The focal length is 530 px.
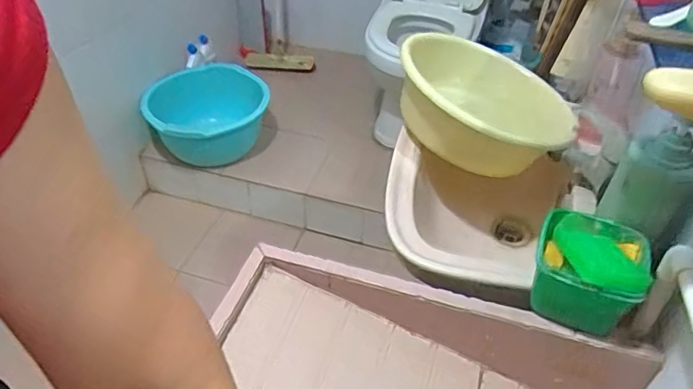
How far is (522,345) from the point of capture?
24.80 inches

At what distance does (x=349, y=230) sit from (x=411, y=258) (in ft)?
3.16

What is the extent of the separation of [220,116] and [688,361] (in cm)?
155.6

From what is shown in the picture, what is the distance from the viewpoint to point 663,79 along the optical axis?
40.7 centimetres

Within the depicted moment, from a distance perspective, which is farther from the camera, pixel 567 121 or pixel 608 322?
pixel 567 121

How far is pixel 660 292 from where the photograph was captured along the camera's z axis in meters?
0.56

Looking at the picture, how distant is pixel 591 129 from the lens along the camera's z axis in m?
0.84

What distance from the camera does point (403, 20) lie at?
192.4 cm

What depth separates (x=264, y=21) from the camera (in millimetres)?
2270

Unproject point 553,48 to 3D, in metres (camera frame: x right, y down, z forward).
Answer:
(0.598, -0.421, 1.520)

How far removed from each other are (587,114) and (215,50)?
152.3 centimetres

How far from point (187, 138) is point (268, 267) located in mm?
1212

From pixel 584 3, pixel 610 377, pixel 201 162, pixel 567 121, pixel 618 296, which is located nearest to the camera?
pixel 618 296

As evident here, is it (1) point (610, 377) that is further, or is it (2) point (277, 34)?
(2) point (277, 34)

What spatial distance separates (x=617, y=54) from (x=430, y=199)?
0.37m

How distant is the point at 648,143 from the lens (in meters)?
0.60

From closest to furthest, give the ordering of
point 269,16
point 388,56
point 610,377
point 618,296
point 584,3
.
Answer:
point 618,296 → point 610,377 → point 584,3 → point 388,56 → point 269,16

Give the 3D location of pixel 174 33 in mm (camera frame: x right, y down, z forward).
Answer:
(-594, -557, 1822)

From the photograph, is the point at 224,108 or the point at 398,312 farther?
the point at 224,108

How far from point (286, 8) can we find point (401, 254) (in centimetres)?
183.7

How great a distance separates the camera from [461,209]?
1017mm

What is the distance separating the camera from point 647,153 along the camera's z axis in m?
0.60

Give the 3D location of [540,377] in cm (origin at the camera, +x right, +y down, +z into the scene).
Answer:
(24.0, 22.7, 65.2)
